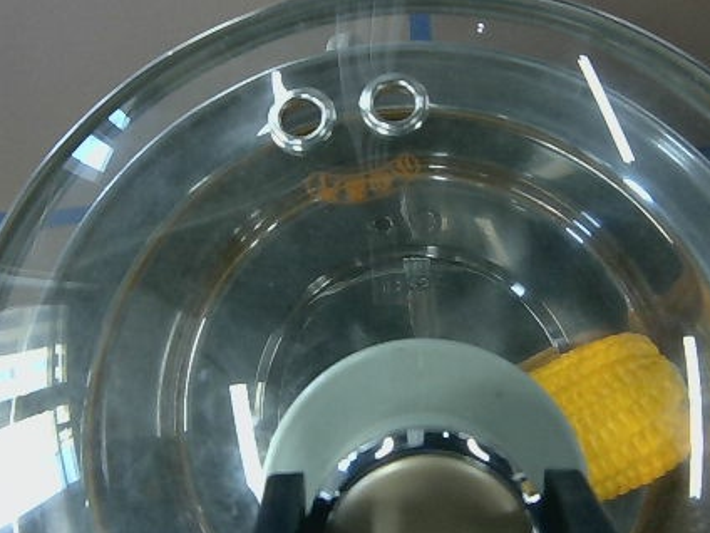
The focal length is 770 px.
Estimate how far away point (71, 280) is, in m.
0.231
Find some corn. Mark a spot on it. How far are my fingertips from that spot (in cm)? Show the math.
Where the fingertips would meet: pixel (424, 514), depth ~ 16.0 cm
Corn: pixel (613, 413), depth ~ 22.4 cm
Ahead = object depth - fingertip depth = 22.4 - 16.0 = 6.4 cm
Right of the fingertips ~ 5.9 cm
Down from the fingertips ~ -0.5 cm
Straight-line distance = sqrt(ahead**2 + right**2 + down**2) = sqrt(6.4**2 + 5.9**2 + (-0.5)**2) = 8.7 cm
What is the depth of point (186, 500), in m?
0.239
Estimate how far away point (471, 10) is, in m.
0.237
